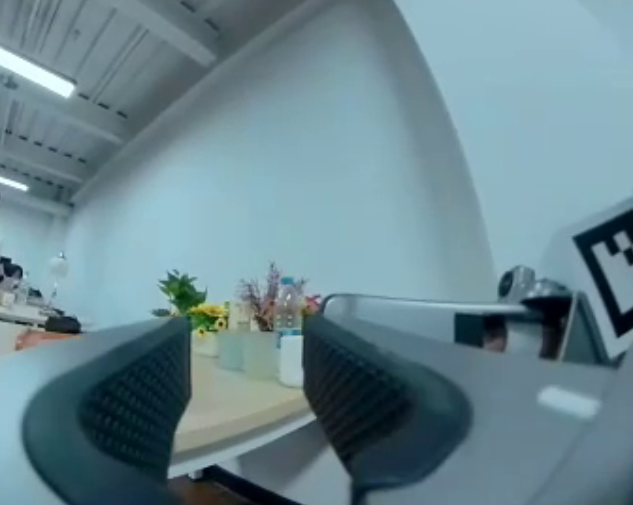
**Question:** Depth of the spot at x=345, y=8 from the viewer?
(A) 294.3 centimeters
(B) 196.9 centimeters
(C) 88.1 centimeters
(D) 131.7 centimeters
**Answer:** D

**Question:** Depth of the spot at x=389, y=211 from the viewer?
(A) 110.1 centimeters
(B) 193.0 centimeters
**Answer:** A

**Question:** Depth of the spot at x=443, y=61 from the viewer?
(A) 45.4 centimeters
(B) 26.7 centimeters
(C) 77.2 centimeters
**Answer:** C

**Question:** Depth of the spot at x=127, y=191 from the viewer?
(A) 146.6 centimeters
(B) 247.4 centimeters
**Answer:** B

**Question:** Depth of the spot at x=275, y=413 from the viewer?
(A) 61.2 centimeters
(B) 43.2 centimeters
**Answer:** B

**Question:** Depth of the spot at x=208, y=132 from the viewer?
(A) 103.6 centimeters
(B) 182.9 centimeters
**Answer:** B

